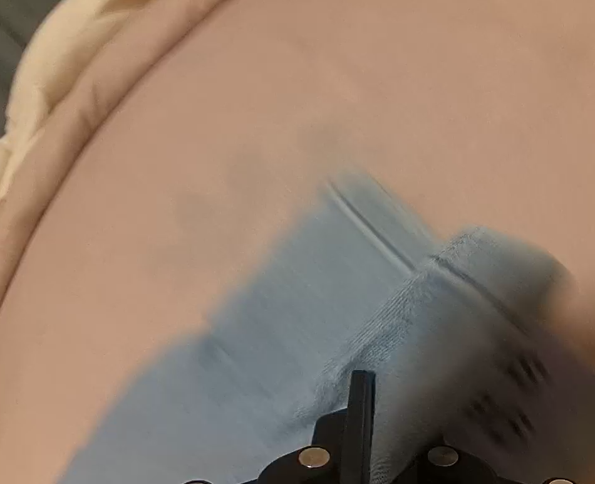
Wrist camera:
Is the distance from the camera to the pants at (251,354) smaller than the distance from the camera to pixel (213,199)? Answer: yes
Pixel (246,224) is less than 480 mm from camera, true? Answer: yes
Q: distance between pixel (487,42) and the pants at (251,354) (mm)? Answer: 247 mm
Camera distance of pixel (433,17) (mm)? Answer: 258 mm
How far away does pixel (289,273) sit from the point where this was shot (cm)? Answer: 21.1 cm
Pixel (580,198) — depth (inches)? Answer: 5.4 in
